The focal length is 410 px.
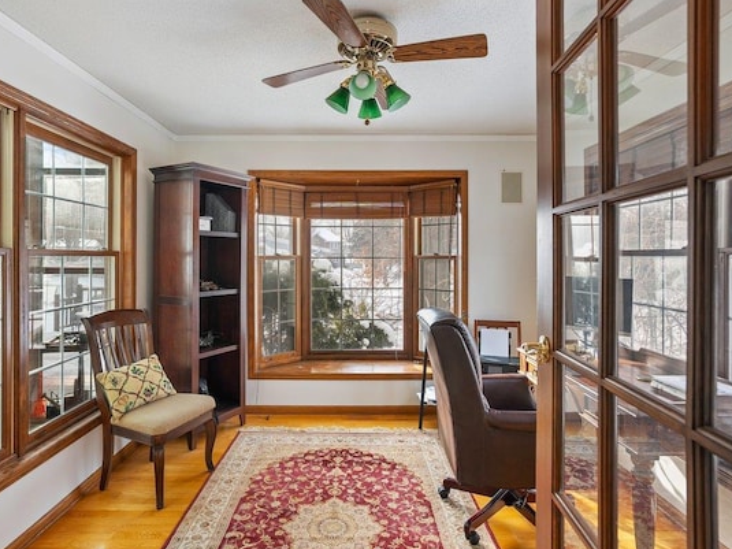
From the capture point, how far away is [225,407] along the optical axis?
331 cm

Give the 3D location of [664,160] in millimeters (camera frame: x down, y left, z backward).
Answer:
(-163, -425, -595)

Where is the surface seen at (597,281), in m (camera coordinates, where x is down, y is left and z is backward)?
(0.01, -0.43, -0.78)

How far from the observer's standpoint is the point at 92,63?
227 cm

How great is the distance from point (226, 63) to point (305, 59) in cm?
46

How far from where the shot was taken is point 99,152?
2.72 meters

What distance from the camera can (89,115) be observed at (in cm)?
245

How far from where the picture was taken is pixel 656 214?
0.62 meters

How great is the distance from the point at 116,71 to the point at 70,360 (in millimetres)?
1770

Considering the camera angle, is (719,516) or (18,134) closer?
(719,516)

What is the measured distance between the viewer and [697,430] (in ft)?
1.72

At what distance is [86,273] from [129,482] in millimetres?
1347

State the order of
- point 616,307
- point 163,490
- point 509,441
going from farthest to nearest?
point 163,490 > point 509,441 > point 616,307

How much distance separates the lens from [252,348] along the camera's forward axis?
3546 mm

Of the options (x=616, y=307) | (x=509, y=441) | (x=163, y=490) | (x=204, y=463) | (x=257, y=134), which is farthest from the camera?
(x=257, y=134)

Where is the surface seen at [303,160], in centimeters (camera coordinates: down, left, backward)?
(-100, 56, -355)

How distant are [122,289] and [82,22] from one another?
1.68 m

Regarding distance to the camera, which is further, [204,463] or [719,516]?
[204,463]

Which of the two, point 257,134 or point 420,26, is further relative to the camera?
point 257,134

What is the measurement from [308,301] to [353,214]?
37.9 inches

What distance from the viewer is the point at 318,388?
3588mm

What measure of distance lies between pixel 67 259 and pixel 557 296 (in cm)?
270

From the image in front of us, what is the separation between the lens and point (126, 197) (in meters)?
2.86
